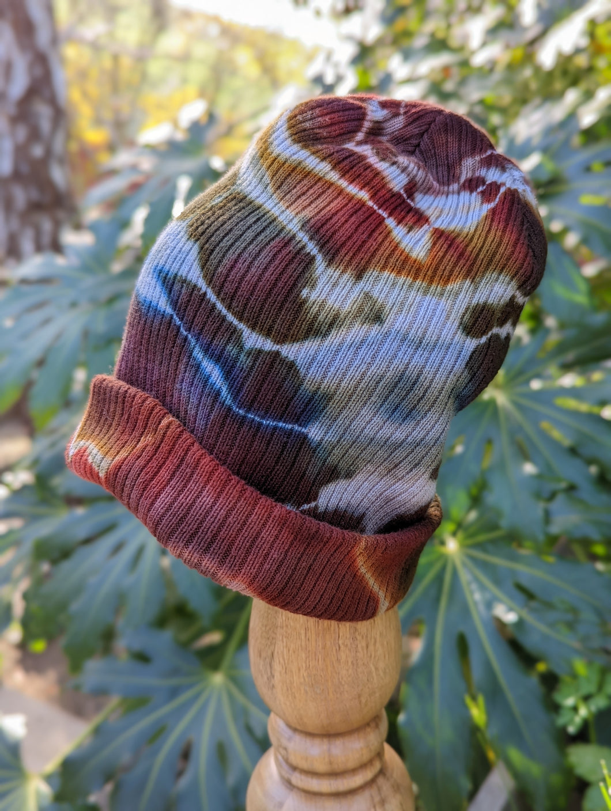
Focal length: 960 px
1. does the ribbed cuff of beanie sit further than 0.8 m away from the lens
[A] No
[B] Yes
A
2. Report the depth value at the point at 138,420.
[A] 0.213 m
[B] 0.452 m
[C] 0.100 m
[D] 0.047 m
B
3. Camera-to-point at 323,106 range?
[A] 0.996 m
[B] 0.459 m
B
4. Estimate how far from the lens the point at 429,204 is.
[A] 0.934 m
[B] 0.454 m
[C] 0.221 m
B
5. Tell me how far it is between the ribbed cuff of beanie at 235,514 and the point at 429,204.
[A] 0.260 m
[B] 0.115 m
[C] 0.173 m
[D] 0.391 m
C
6. What's the depth of the point at 129,484 in this frame?
[A] 0.941 m
[B] 0.448 m
B
